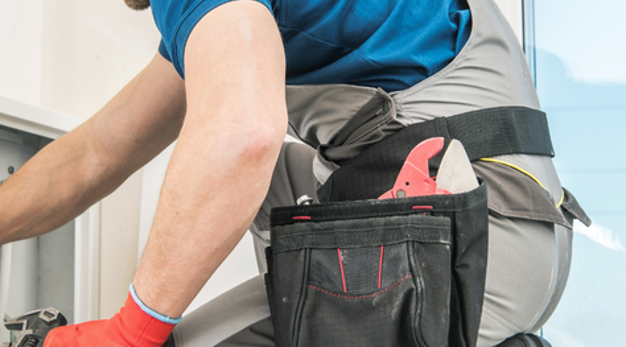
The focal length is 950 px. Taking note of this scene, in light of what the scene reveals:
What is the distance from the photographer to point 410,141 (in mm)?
1039

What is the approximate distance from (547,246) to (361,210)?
0.89ft

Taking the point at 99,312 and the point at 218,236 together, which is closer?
the point at 218,236

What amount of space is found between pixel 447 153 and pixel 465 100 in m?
0.13

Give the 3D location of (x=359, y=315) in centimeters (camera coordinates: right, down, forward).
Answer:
(4, 13, 90)

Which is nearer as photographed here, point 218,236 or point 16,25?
point 218,236

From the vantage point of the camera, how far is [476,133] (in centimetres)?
105

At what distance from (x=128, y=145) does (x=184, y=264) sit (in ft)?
1.74

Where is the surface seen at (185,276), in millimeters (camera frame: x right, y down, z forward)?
(-124, 100, 938)

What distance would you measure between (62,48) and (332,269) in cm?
120

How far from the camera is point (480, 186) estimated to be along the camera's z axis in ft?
3.06

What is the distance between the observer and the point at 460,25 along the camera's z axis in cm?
111

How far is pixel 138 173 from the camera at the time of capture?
1815mm

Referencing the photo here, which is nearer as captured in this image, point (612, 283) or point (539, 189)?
point (539, 189)

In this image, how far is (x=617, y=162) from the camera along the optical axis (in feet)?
5.37

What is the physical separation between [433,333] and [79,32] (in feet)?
4.14

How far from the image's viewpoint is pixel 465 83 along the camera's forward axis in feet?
3.52

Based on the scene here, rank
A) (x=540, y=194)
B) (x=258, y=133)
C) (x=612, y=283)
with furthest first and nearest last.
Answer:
(x=612, y=283), (x=540, y=194), (x=258, y=133)

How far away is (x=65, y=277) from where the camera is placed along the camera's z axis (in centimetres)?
169

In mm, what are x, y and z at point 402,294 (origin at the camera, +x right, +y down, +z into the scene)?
(83, 112, 880)

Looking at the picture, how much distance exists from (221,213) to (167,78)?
51 centimetres

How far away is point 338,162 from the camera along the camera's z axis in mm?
1143

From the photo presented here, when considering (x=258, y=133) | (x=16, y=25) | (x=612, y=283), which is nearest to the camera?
(x=258, y=133)
